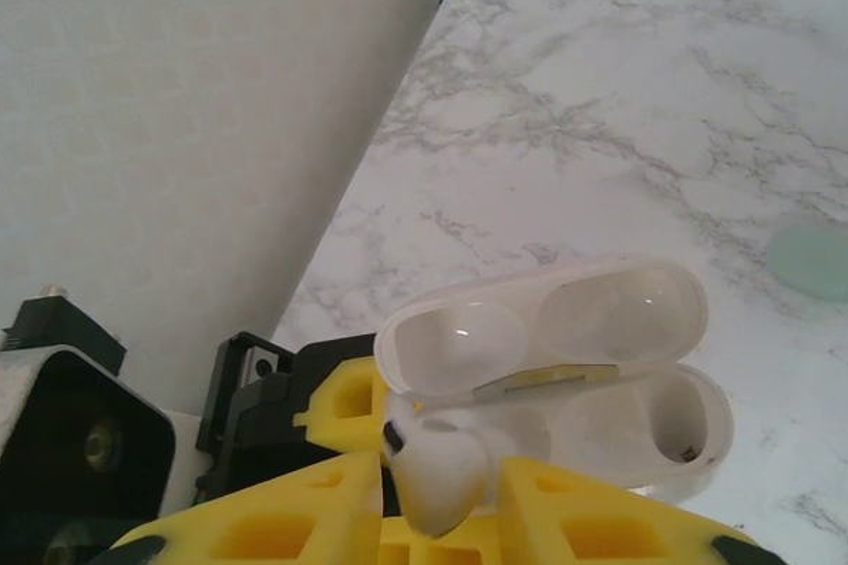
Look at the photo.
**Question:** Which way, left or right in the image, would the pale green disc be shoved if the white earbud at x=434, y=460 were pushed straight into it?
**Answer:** right

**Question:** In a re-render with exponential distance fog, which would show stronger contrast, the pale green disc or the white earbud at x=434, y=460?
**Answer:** the white earbud

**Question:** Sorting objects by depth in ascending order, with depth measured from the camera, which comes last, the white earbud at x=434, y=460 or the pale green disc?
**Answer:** the pale green disc

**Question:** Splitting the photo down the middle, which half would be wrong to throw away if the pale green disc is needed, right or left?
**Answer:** right

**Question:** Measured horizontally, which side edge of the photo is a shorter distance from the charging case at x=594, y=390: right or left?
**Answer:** right

